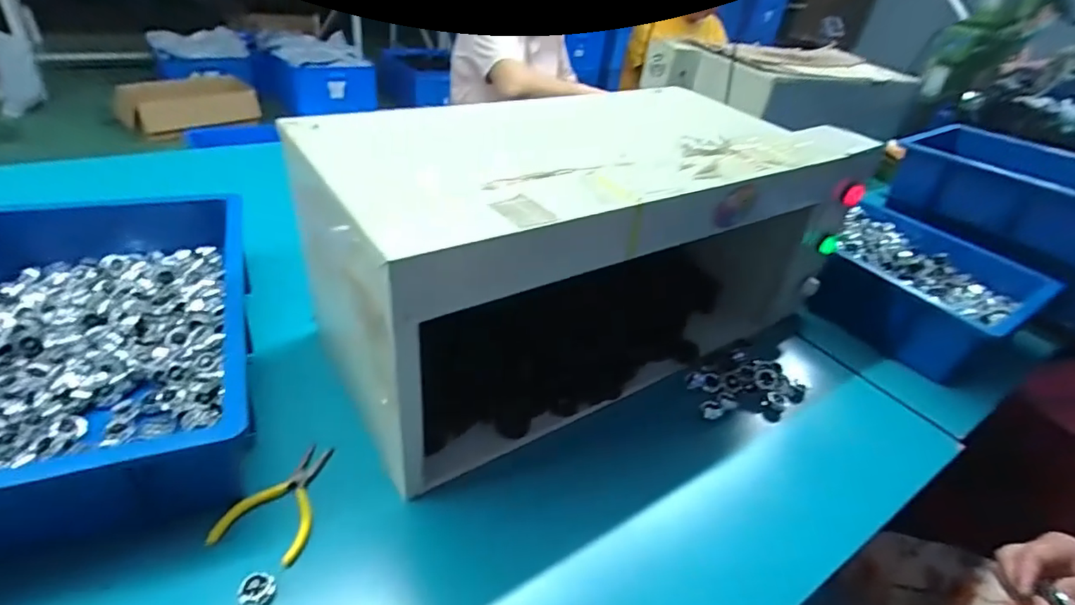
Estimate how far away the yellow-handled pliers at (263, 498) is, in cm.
51.3
